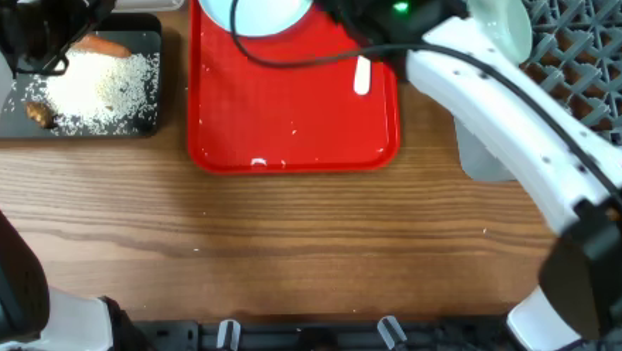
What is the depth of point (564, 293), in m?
0.469
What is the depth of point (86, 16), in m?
0.731
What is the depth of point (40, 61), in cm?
76.5
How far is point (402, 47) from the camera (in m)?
0.522
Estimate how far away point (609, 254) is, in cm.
41.7
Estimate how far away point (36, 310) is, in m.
0.466
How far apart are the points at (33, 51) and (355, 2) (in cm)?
36.3
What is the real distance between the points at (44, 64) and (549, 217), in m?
0.580
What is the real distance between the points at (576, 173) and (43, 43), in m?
0.550
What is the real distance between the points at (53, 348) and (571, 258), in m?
0.438
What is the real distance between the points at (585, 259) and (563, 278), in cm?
5.3
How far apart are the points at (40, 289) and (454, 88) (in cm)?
35.0
